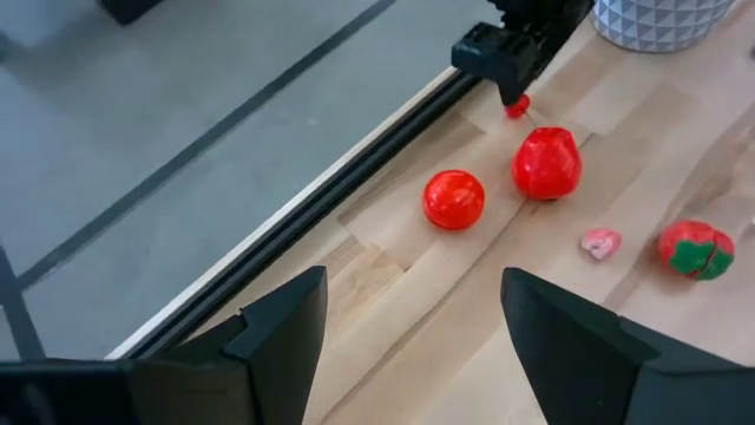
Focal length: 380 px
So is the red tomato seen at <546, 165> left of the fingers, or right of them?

right

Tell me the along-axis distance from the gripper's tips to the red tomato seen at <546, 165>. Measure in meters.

0.215m

